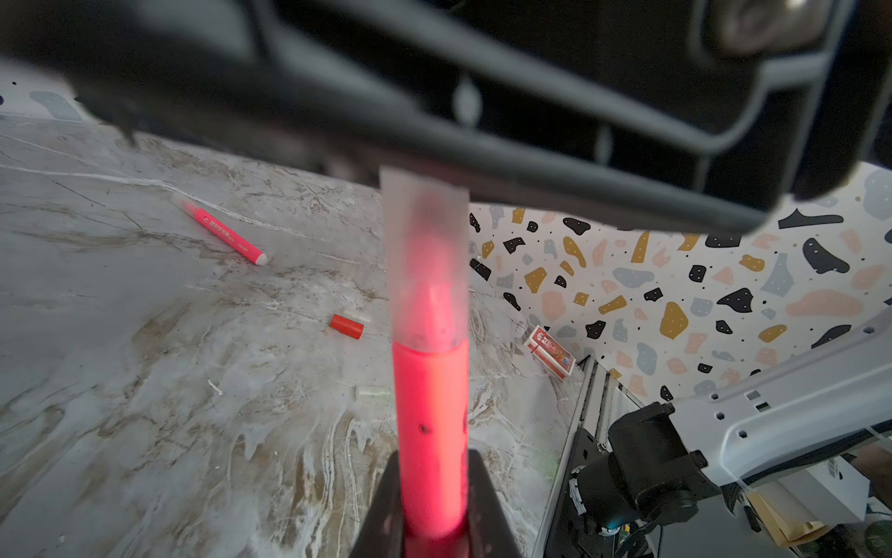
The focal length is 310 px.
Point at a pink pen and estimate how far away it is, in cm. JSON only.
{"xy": [246, 249], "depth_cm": 37.7}
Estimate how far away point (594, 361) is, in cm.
64.3
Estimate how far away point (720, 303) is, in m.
0.53
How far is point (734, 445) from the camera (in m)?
0.27
